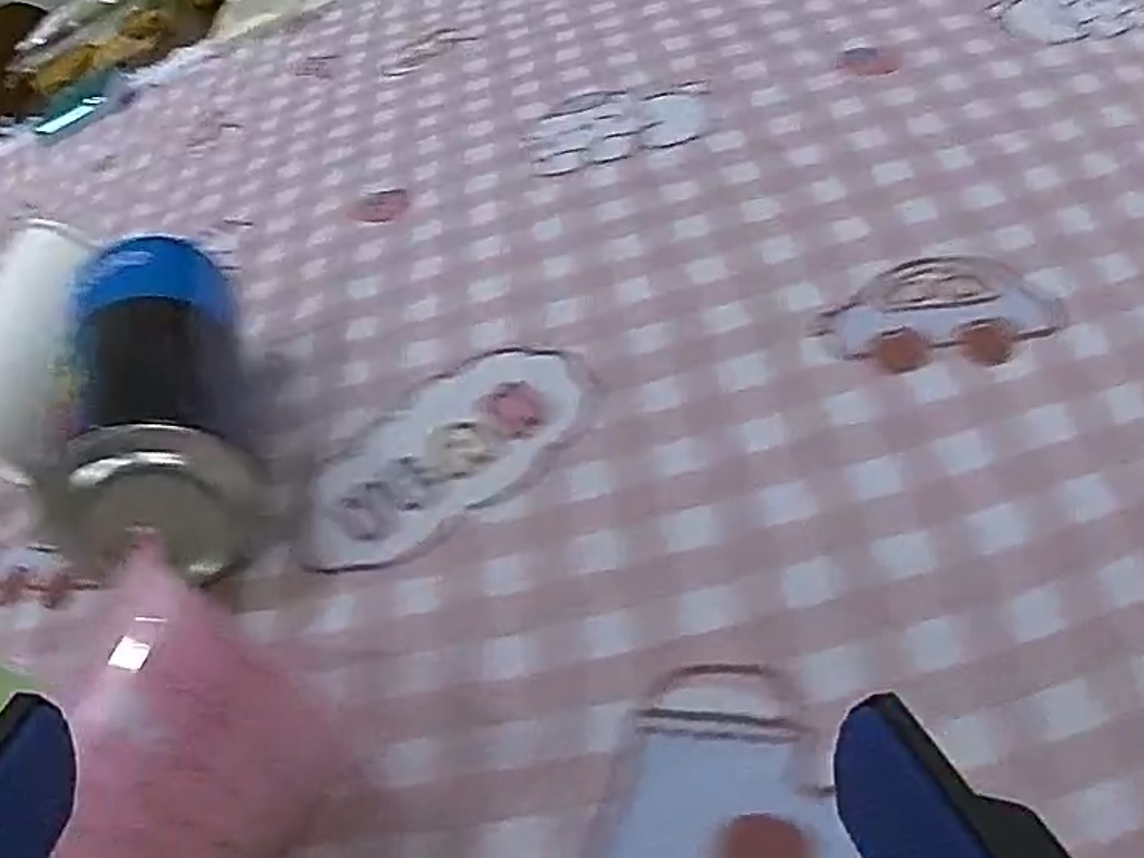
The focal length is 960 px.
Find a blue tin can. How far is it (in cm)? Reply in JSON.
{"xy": [158, 452], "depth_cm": 24.3}
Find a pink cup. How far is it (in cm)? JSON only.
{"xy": [209, 758], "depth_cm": 18.3}
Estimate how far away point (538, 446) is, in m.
0.268
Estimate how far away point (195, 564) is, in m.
0.265
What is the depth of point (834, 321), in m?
0.257
